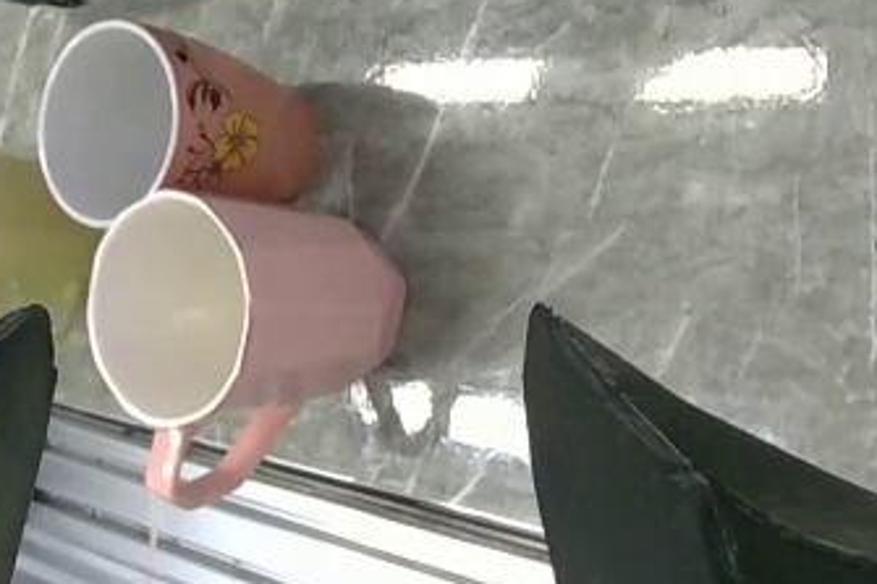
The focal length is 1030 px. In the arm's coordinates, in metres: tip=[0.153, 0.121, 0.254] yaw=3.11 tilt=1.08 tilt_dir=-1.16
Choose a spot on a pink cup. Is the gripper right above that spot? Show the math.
Pink cup: pixel (312, 318)
Where the gripper would land: (778, 292)
Error right in the picture ~ -0.134 m
Error up in the picture ~ -0.009 m
Picture right, in the arm's axes = (cos(yaw), sin(yaw)) = (cos(3.11), sin(3.11)) = (-1.000, 0.032)
Picture up, in the arm's axes = (-sin(yaw), cos(yaw)) = (-0.032, -1.000)
Move = error right * picture right + error up * picture up = -0.134 * (-1.000, 0.032) + (-0.009) * (-0.032, -1.000) = (0.134, 0.005) m
Goal = tip + move = (0.153, 0.121) + (0.134, 0.005) = (0.287, 0.126) m
Distance to move = sqrt(0.134**2 + 0.005**2) = 0.134 m
Lined up (within 0.02 m)? 0.134 >= 0.02, so no
